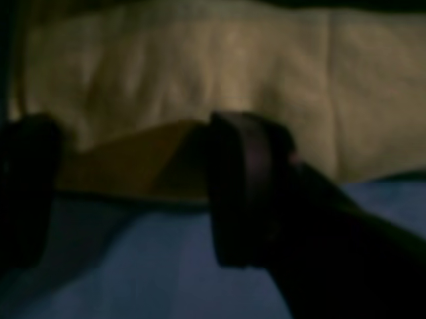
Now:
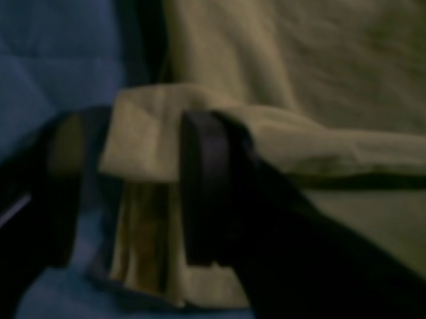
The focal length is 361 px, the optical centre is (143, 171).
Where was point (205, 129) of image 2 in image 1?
on the gripper
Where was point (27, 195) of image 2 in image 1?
on the gripper
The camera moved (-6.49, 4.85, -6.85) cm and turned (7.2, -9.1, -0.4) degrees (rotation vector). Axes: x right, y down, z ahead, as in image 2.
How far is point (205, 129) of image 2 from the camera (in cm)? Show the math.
In image 1: it moves with the camera, so can't triangulate
Estimated depth ≈ 8.8 cm
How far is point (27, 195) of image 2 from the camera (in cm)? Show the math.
In image 1: it moves with the camera, so can't triangulate
Estimated depth ≈ 8.1 cm
